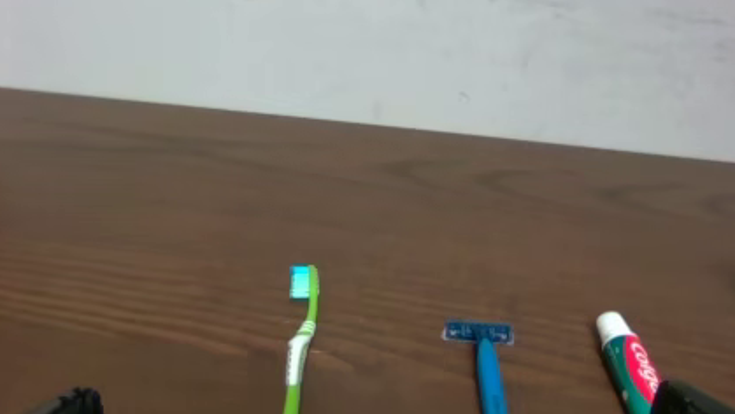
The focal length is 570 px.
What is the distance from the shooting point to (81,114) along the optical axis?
1.985 feet

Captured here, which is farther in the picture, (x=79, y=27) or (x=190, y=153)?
(x=79, y=27)

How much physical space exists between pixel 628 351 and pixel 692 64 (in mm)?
367

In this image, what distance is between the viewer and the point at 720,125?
58.6 cm

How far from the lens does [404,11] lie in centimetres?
56.1

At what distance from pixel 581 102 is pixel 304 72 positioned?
291mm

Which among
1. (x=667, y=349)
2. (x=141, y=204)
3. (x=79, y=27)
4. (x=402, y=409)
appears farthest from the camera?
(x=79, y=27)

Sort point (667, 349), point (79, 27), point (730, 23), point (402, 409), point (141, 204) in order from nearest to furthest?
point (402, 409), point (667, 349), point (141, 204), point (730, 23), point (79, 27)

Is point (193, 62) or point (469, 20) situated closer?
point (469, 20)

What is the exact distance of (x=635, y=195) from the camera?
528mm

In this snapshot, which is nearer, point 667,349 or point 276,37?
point 667,349

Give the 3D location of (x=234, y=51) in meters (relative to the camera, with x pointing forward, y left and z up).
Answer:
(0.606, 0.142, 0.165)

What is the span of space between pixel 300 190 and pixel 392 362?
0.685 ft

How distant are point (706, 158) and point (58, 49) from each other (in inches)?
28.20

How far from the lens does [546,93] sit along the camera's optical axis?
1.928 feet

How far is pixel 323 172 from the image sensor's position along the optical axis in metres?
0.53

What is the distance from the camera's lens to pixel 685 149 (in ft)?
1.98

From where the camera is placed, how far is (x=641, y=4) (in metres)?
0.53

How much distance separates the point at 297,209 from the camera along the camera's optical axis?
468mm

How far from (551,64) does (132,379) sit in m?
0.47

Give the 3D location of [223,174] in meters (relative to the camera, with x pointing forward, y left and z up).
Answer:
(0.512, 0.130, 0.029)

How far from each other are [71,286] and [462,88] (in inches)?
16.13

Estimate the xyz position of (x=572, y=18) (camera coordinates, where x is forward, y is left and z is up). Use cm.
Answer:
(54.5, -19.6, 18.0)
